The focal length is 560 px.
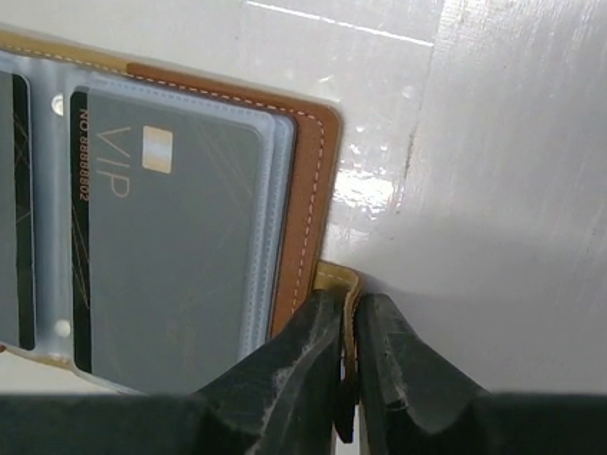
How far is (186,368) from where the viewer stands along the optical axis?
6.92 inches

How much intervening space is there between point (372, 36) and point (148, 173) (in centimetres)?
7.1

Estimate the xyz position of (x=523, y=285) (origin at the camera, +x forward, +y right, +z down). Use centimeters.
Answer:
(13.8, 5.6, 1.5)

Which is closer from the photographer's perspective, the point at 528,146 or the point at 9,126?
the point at 528,146

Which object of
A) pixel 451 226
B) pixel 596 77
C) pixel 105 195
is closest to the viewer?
pixel 596 77

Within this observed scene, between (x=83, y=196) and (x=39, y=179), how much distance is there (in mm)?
15

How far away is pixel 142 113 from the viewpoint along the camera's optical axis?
151 mm

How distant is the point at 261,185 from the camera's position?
148 millimetres

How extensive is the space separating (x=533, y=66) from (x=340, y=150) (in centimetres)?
5.0

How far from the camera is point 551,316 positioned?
0.138 m

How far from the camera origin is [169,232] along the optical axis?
0.162 meters

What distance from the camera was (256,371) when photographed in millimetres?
90

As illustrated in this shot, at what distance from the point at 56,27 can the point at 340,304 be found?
108 mm

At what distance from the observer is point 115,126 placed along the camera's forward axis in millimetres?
155

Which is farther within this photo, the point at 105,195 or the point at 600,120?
the point at 105,195

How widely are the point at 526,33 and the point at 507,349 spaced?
80 millimetres

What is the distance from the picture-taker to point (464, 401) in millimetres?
74

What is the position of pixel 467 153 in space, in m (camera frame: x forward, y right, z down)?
(0.134, 0.040, -0.018)

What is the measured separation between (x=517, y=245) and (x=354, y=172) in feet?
0.149

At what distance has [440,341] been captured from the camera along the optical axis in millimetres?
150

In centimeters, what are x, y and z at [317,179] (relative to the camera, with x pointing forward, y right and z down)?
(14.6, 0.4, -1.2)

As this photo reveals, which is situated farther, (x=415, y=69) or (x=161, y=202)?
(x=161, y=202)

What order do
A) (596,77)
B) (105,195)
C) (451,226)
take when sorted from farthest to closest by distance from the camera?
(105,195) → (451,226) → (596,77)
